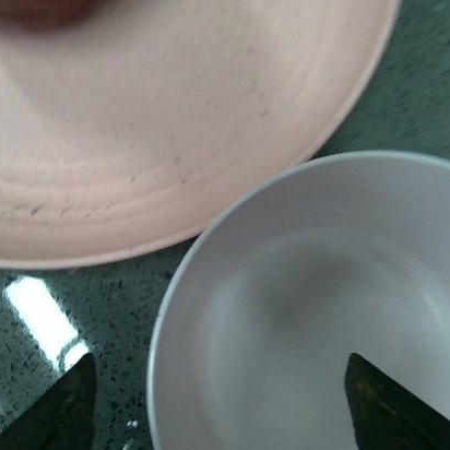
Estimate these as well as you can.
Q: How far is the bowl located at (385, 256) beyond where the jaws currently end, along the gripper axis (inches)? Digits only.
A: 2.4
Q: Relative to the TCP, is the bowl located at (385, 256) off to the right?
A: Yes
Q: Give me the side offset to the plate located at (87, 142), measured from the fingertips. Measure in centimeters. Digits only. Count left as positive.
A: +4.0
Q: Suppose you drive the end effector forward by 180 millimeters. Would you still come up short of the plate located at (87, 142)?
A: No
